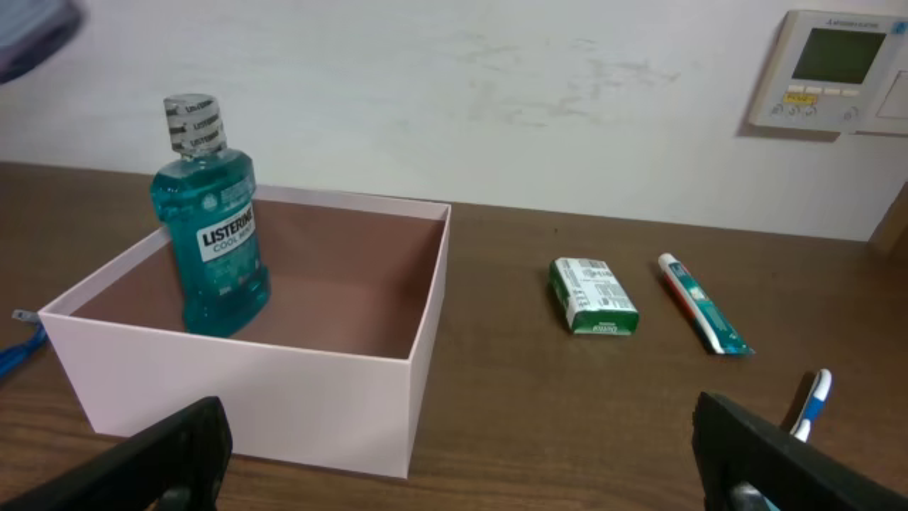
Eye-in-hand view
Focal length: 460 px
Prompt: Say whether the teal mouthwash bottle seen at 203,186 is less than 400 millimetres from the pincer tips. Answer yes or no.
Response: Yes

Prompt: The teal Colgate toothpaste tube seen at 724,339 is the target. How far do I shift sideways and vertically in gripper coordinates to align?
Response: 232 millimetres right; 157 millimetres down

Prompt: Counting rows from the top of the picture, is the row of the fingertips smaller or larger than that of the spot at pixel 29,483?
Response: Smaller

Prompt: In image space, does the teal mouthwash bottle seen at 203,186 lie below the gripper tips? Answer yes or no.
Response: No

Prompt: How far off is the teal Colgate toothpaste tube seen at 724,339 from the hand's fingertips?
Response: Approx. 378 millimetres

